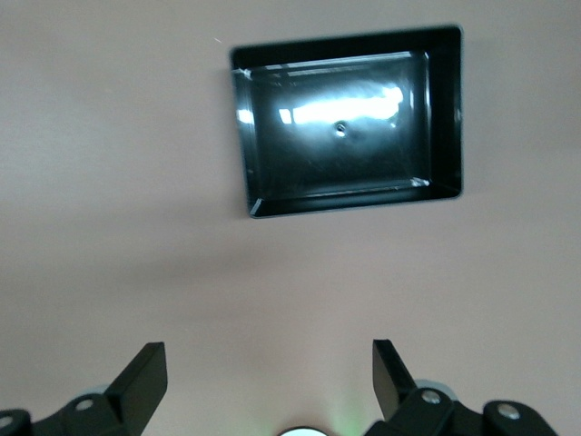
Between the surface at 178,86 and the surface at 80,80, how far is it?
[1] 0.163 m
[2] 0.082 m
1
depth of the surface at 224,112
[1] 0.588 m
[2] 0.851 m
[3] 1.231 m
1
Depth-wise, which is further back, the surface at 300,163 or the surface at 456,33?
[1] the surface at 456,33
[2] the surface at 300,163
2
